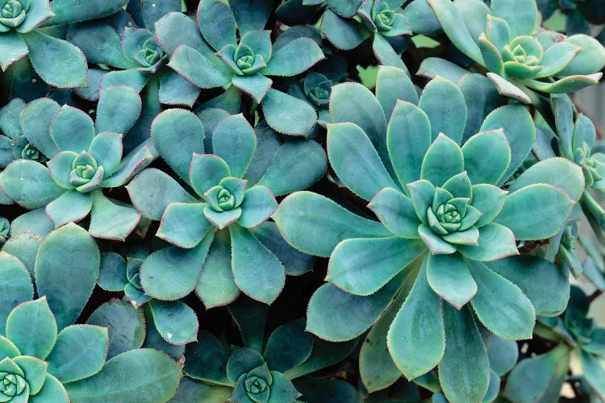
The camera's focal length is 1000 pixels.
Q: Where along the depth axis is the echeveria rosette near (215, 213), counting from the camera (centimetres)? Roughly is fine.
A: I'd say 50 centimetres.
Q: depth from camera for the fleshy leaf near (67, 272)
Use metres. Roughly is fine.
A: I'd say 0.49 metres.
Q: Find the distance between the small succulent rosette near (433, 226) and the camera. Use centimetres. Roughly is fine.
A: The camera is 50 centimetres from the small succulent rosette near (433, 226).
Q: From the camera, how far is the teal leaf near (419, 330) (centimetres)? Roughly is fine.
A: Approximately 49 centimetres.
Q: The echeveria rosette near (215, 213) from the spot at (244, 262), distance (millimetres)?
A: They're about 29 millimetres apart.
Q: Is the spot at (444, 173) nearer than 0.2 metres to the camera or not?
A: nope
